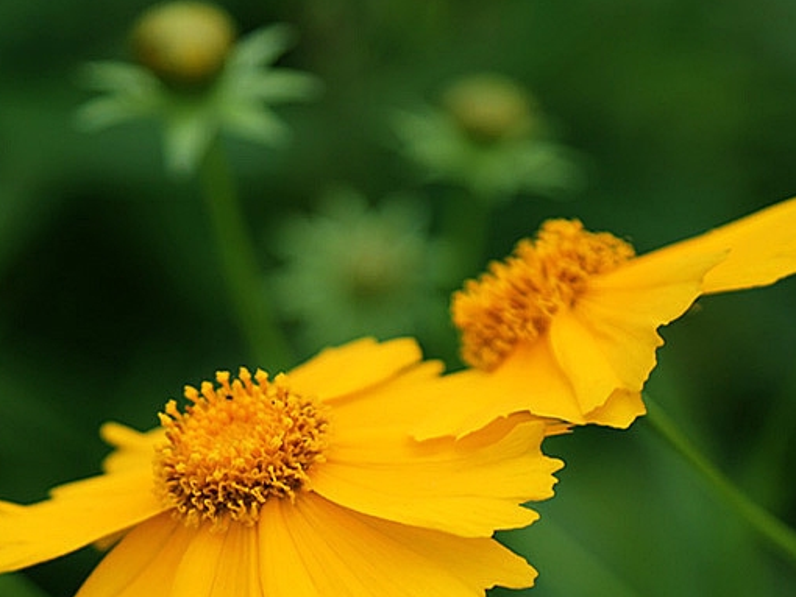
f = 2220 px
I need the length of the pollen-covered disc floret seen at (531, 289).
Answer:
15 millimeters
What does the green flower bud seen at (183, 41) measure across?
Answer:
10 millimeters
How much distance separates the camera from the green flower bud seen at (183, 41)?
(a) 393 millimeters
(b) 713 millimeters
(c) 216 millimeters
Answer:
c
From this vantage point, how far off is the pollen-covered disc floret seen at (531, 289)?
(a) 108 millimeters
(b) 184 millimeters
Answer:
b
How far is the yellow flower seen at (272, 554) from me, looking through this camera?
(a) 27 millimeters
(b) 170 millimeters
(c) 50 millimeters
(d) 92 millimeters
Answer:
b
